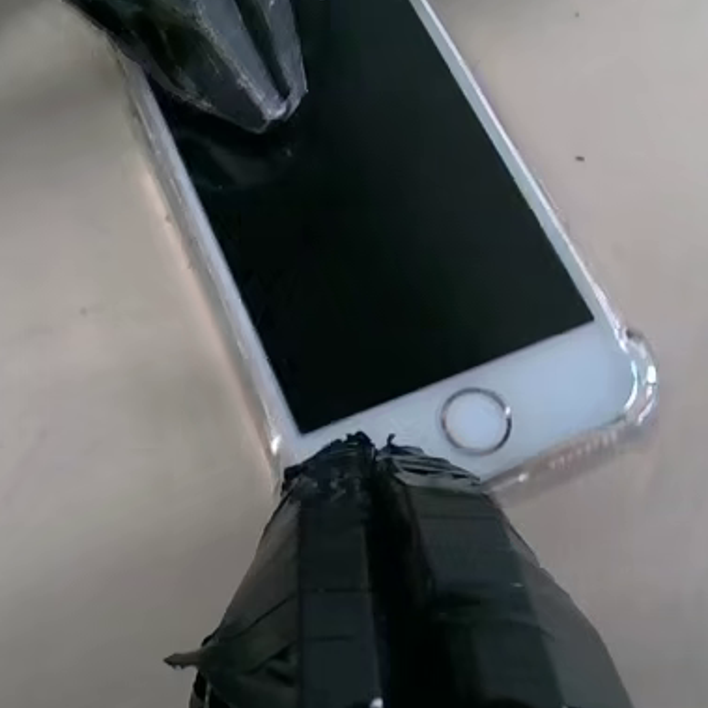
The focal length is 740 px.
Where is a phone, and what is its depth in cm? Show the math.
Location: (494, 329)
Edges: (227, 316), (532, 180)
Size in the image = sqrt((532 - 227)^2 + (316 - 180)^2) = 334 px
True size: about 5.5 cm
Depth = focal length * true size / size in the image = 740 * 5.5 / 334 = 12.2 cm
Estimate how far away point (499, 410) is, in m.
0.11
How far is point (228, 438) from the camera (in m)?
0.11
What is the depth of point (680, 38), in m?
0.13
